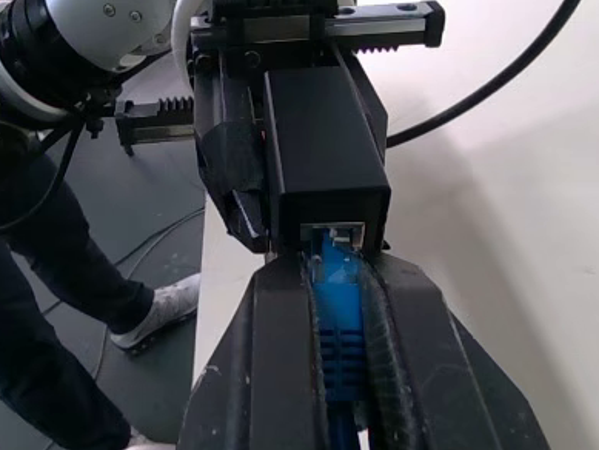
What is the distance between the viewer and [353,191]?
10.2cm

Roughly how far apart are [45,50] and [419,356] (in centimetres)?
26.1

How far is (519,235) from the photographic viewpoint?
248mm

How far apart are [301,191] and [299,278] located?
0.082 feet

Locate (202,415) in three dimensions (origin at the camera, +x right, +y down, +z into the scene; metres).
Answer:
(-0.011, 0.021, 0.066)

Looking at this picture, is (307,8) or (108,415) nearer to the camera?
(307,8)

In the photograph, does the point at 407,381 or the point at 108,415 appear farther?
the point at 108,415

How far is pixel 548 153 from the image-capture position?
0.270 meters

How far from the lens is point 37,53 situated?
0.897 feet

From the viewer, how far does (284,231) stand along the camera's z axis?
10.5 centimetres

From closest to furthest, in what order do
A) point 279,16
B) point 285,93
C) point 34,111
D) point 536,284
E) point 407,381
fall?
point 407,381
point 285,93
point 279,16
point 536,284
point 34,111

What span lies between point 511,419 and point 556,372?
15.5cm

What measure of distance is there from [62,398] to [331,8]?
36.52 inches

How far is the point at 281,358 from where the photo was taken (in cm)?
6.7

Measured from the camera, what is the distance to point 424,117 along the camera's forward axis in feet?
1.064

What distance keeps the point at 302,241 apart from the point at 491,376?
0.045 metres

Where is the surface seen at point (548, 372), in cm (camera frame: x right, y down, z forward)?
(8.2, 4.9, 20.5)

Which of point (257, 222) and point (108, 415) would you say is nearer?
point (257, 222)

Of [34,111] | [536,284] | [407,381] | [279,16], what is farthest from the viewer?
[34,111]

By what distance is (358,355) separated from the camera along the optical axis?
0.083 meters

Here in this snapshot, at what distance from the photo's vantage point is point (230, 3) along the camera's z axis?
15.2 centimetres

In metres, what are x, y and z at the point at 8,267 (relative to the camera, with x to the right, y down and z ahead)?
(-0.410, 0.060, 0.833)

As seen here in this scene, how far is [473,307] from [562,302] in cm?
3.1
